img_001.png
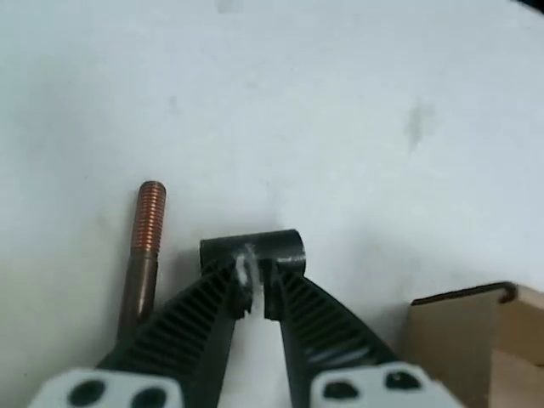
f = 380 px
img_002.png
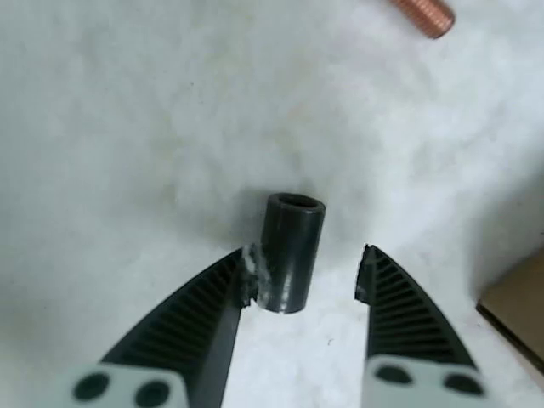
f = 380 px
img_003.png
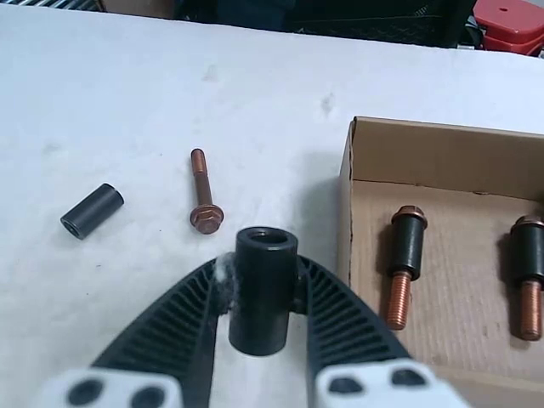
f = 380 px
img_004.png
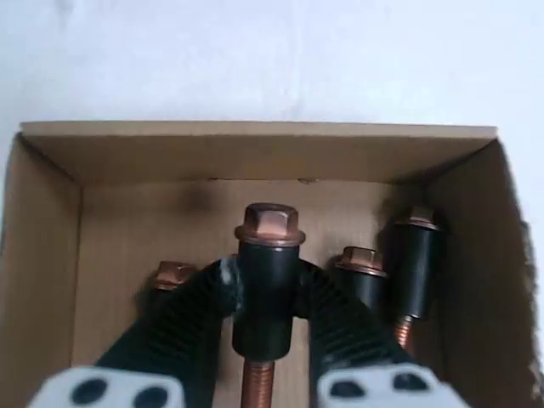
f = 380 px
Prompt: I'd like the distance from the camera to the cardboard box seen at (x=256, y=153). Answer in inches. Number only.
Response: 5.2

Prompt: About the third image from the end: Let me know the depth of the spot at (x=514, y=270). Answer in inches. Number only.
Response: 5.5

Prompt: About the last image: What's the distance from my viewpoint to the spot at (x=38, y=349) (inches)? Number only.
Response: 4.8

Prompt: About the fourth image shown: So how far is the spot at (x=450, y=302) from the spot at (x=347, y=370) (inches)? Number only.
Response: 3.8

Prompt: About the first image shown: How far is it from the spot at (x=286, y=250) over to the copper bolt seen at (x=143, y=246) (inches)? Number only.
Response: 2.0

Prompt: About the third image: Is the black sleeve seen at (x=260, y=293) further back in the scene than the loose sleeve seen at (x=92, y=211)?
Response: No.

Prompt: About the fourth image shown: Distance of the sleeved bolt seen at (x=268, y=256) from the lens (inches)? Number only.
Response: 4.4

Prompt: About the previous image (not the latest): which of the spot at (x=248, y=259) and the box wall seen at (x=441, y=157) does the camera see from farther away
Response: box wall seen at (x=441, y=157)

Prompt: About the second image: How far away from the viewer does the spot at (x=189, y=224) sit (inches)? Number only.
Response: 4.9

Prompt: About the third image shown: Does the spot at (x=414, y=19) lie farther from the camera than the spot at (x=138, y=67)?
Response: Yes.

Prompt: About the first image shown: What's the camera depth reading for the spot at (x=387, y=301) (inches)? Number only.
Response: 6.0

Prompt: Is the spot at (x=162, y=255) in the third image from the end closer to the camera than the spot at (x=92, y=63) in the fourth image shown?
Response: Yes.

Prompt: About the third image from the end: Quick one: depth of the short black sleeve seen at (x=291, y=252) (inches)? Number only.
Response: 4.6

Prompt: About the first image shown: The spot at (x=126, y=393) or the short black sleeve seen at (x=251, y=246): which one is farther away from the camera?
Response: short black sleeve seen at (x=251, y=246)

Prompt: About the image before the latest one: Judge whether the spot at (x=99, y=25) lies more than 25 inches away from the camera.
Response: No.

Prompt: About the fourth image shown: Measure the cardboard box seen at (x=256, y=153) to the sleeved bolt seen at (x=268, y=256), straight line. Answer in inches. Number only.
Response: 1.6

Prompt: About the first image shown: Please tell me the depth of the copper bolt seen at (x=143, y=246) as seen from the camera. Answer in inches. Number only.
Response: 5.3

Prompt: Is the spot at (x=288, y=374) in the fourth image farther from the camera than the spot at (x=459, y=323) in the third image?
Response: No.

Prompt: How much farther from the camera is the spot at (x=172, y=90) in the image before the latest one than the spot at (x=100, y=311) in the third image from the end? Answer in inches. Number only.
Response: 8.8

